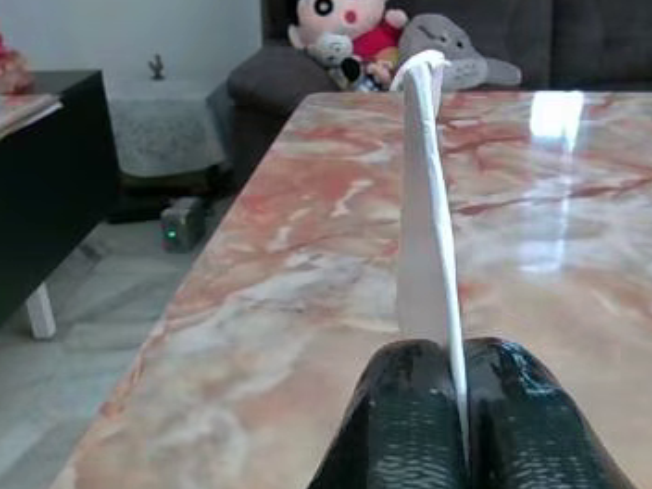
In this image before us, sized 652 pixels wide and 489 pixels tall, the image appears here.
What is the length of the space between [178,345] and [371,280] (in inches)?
4.48

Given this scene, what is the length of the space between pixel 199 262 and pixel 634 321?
0.826ft

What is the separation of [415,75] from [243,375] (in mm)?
258

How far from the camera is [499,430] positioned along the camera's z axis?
68 millimetres

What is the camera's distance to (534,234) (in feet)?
1.528

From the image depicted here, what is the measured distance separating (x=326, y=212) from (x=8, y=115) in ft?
3.507

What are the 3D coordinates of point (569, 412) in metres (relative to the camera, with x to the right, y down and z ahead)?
(0.024, 0.016, 0.070)

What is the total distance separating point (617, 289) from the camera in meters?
0.392

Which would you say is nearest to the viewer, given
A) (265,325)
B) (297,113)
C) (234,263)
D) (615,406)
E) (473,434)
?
(473,434)

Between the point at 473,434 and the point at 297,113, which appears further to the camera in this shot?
the point at 297,113

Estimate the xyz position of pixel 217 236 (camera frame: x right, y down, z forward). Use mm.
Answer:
(-69, -5, 493)

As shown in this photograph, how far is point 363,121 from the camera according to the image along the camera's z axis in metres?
0.742

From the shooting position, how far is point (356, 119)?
2.465ft

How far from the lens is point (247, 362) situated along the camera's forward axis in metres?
0.350

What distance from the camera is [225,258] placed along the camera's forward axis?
46.1 centimetres

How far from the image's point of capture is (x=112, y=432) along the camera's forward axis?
308mm

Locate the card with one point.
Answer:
(428,221)

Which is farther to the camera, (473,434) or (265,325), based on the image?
(265,325)
